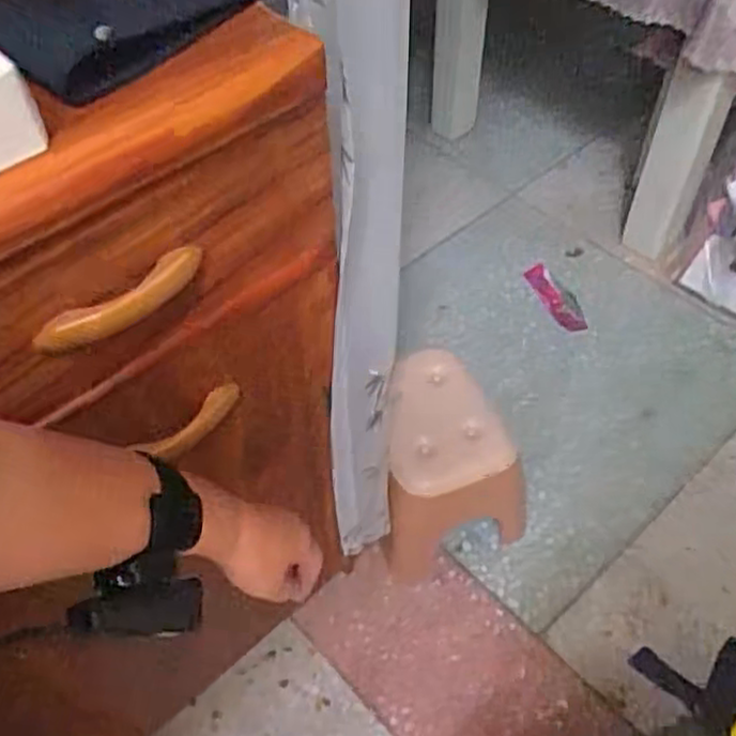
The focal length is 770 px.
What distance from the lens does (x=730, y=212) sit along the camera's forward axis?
5.470 feet

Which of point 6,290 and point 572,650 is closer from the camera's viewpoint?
point 6,290

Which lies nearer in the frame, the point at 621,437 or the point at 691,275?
the point at 621,437

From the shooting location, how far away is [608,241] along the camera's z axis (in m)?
1.76

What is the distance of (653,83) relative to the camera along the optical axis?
1.81 metres

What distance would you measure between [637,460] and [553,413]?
7.03 inches

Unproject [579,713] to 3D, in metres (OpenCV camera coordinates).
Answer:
(0.309, 0.505, 1.123)

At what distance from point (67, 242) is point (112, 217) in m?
0.03

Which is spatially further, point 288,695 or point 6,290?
point 288,695

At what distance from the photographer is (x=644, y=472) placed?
1423 millimetres

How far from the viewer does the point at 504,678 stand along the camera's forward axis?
1.18 m

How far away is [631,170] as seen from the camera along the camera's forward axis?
1852mm

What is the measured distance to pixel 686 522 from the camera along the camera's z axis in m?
1.35

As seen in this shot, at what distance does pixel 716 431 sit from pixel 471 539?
0.55m

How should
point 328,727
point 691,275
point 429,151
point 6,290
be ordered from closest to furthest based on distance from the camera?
point 6,290 < point 328,727 < point 691,275 < point 429,151

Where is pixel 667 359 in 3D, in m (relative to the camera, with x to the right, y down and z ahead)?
(0.633, -0.017, 1.627)

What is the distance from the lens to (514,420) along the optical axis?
4.886 feet

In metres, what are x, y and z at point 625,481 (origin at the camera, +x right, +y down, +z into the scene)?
(0.473, 0.209, 1.411)

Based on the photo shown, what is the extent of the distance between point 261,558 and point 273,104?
31.5cm

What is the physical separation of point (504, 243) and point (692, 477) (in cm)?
68.3

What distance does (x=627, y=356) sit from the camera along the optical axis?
1.63 m

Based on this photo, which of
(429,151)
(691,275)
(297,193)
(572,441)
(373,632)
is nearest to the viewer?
(297,193)

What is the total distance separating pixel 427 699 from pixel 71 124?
0.99 meters
